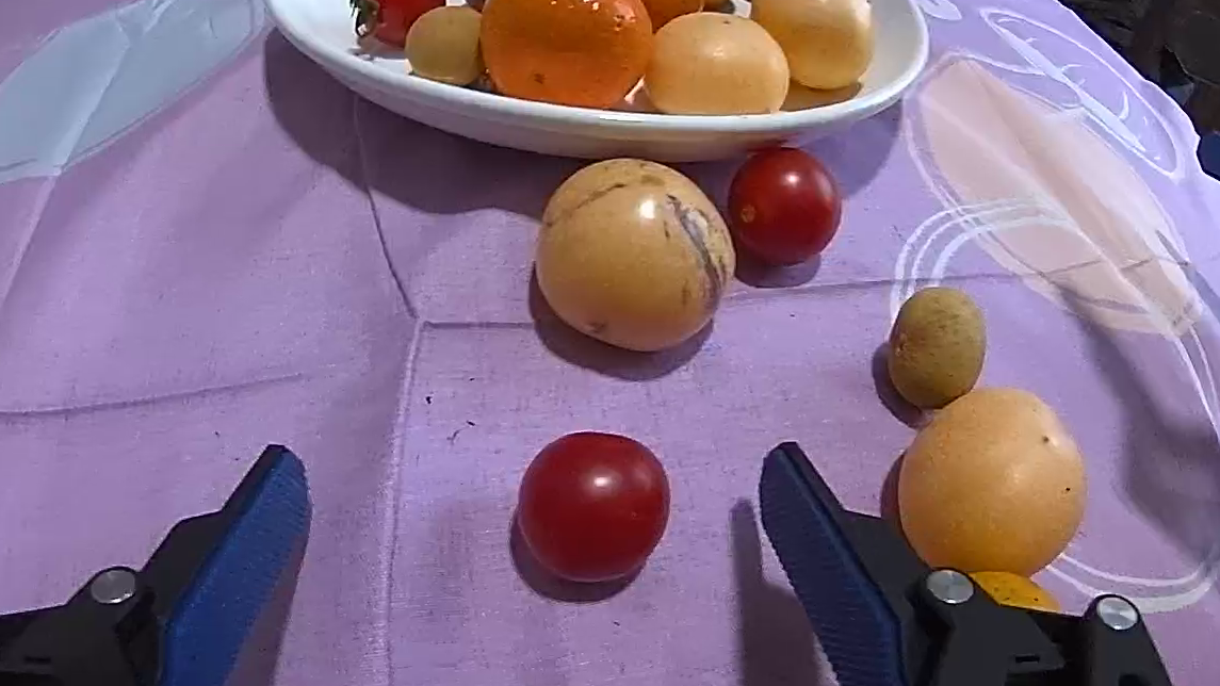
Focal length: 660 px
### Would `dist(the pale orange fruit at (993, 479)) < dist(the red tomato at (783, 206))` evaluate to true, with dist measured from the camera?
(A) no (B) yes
(B)

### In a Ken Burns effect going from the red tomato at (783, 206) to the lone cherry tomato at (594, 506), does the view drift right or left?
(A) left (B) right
(A)

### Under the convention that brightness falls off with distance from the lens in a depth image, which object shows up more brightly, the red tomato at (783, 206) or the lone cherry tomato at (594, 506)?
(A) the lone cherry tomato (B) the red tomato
(A)

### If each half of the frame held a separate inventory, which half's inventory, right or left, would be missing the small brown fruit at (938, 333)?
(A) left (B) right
(A)

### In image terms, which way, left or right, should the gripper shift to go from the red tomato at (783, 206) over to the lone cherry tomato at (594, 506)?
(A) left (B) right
(A)

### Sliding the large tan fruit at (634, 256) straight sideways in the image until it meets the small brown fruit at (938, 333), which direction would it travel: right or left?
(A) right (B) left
(A)

